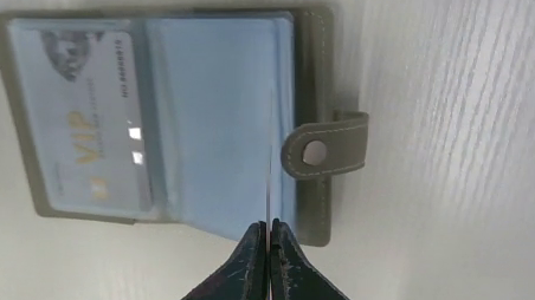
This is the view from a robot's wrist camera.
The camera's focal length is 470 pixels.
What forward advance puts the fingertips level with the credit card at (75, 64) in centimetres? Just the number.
8.6
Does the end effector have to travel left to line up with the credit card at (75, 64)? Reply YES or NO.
YES.
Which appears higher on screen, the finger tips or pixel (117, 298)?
The finger tips.
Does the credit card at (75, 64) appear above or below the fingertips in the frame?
Above.
